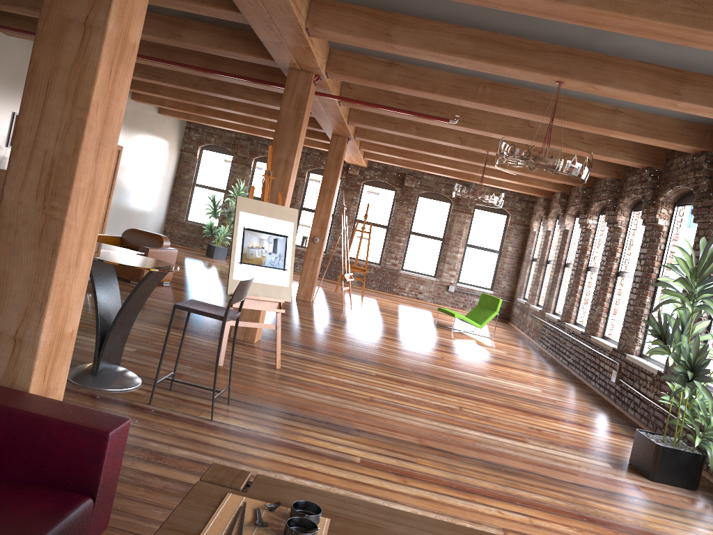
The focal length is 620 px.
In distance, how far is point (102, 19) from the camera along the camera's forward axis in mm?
2458

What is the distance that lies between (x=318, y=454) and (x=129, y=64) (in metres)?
2.68

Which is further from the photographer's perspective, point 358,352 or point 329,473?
point 358,352

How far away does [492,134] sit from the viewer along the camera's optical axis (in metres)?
8.25

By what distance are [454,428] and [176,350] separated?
2.69 meters

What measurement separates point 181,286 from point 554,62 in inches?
266

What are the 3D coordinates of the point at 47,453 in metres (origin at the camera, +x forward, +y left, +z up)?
(2.24, 1.12, -0.78)

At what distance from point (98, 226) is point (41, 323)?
491 mm

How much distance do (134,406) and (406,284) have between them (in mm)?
12124

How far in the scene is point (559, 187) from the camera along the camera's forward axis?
12.4 meters

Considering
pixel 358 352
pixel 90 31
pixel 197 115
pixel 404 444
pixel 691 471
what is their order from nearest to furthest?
pixel 90 31, pixel 404 444, pixel 691 471, pixel 358 352, pixel 197 115

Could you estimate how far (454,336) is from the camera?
1099 cm

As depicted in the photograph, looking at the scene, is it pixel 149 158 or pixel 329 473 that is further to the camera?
pixel 149 158

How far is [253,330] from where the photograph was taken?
6885mm

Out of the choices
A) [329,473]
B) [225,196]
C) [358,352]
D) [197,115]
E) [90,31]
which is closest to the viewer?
[90,31]

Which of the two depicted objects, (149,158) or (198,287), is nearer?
(198,287)

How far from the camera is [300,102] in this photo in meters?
6.84

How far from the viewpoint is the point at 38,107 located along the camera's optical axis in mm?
2477

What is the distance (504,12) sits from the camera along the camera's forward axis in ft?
15.7

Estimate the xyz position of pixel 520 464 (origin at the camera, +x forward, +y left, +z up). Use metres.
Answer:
(4.78, -1.27, -1.74)

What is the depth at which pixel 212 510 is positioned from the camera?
1920 millimetres

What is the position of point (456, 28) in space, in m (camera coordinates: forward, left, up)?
(5.27, -0.85, 1.79)

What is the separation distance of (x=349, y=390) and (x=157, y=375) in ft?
6.84
